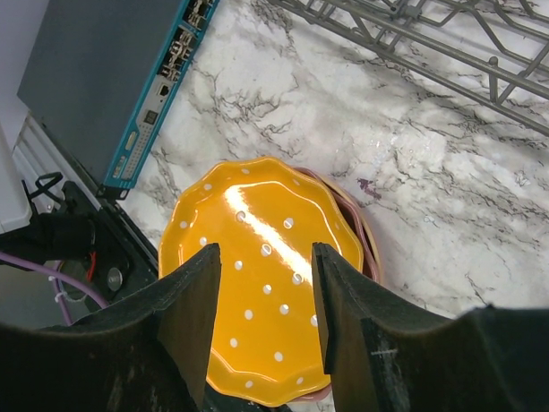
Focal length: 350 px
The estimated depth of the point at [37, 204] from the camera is 22 inches.
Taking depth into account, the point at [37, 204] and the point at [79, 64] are 9 inches apart.
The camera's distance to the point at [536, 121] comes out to 10 inches.
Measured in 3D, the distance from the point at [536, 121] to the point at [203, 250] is 10 inches.
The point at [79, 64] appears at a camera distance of 19 inches.
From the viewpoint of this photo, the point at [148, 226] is 18 inches away.
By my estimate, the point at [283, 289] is 11 inches from the camera.
